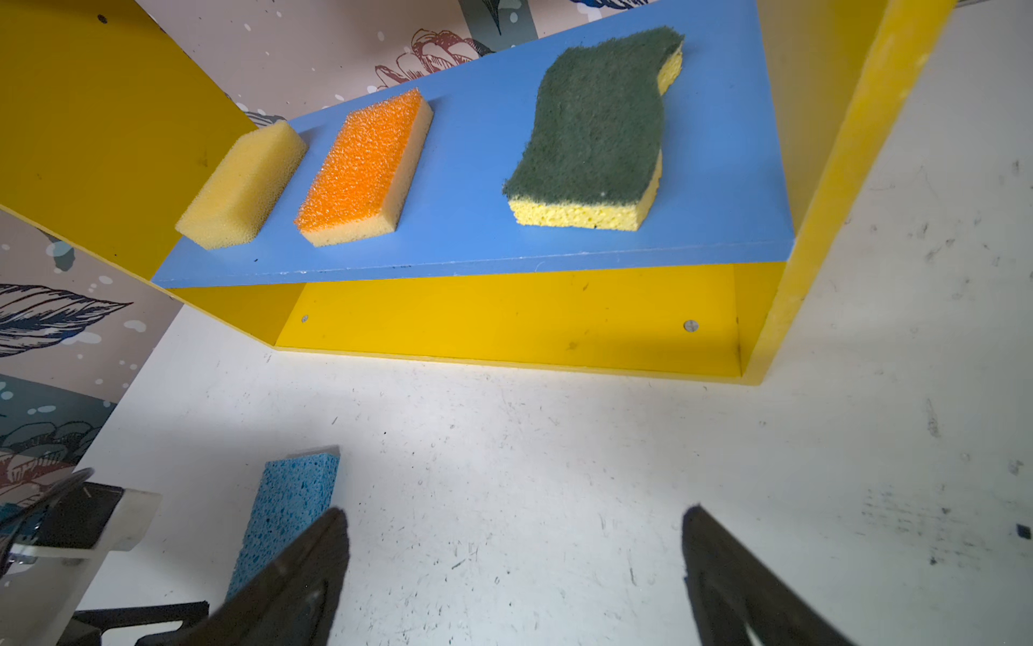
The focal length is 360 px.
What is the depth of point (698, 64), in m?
0.20
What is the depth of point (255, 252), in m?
0.29
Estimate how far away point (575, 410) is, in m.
0.29
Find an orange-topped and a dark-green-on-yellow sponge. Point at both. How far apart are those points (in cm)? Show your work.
Orange-topped: at (349, 209), depth ≈ 22.9 cm
Dark-green-on-yellow sponge: at (586, 176), depth ≈ 16.3 cm
Gap across the image ≈ 13.6 cm
Depth gap = 22.9 − 16.3 = 6.6 cm
Straight-line distance = √(gap across the image² + depth gap²) = √(13.6² + 6.6²) = 15.1 cm
